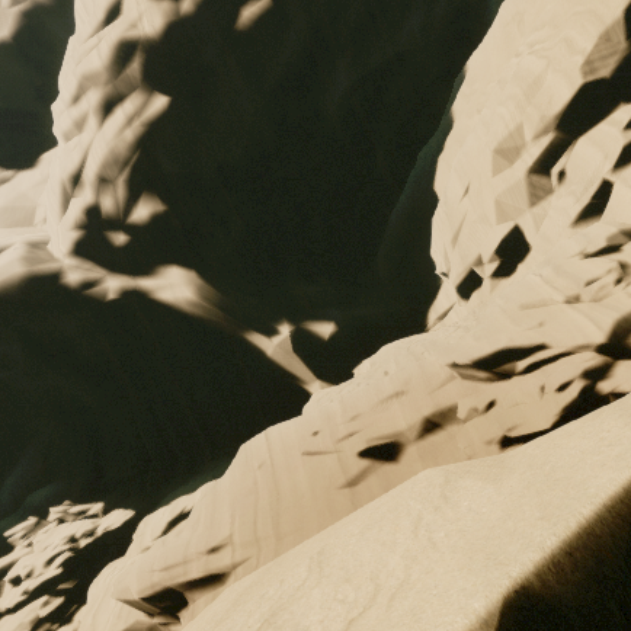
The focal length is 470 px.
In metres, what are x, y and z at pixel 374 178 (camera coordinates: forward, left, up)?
(27.83, -3.56, 7.80)

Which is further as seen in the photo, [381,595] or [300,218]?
[300,218]

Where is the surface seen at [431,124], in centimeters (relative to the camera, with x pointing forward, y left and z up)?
(2850, -701, 1117)

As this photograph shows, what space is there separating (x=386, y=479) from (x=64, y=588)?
45.0 ft

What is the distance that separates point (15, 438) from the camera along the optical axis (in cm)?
2557

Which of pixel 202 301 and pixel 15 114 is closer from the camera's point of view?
pixel 202 301

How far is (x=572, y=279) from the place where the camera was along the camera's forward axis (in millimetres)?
11302

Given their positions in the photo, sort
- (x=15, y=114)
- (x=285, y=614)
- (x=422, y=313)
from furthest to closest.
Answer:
1. (x=15, y=114)
2. (x=422, y=313)
3. (x=285, y=614)

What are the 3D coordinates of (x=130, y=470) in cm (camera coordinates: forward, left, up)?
(2222, 864, -741)

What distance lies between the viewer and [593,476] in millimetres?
1098

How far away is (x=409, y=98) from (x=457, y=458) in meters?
24.0

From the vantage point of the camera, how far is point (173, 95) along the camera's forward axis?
24992mm

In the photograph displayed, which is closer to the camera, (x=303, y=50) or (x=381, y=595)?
(x=381, y=595)

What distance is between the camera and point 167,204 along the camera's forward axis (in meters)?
24.6

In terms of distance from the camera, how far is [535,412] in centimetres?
889

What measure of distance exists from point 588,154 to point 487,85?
24.3 feet

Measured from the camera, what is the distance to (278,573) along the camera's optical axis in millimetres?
1509

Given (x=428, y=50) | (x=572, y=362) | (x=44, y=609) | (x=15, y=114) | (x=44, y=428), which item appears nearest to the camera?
(x=572, y=362)

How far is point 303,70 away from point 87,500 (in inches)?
928

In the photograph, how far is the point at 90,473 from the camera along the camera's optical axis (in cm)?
2249

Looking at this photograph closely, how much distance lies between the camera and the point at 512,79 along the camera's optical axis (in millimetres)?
15345

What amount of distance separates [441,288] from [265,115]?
548 inches

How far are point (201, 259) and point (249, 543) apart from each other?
15563 mm
